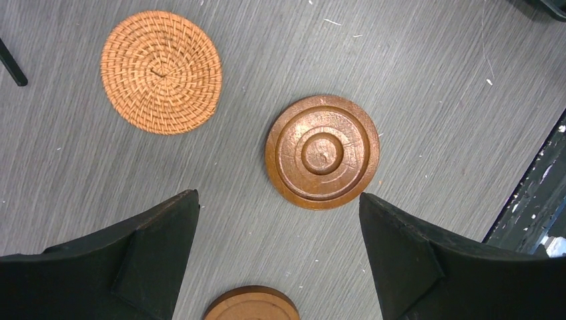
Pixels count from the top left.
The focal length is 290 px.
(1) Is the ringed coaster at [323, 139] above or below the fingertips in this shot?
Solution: above
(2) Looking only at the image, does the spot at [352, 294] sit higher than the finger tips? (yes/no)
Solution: no
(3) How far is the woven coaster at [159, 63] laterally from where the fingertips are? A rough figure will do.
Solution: left 10 centimeters
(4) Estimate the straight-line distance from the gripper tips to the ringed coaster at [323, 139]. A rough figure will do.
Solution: around 13 centimeters
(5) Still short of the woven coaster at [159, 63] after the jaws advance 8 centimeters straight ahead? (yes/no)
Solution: yes
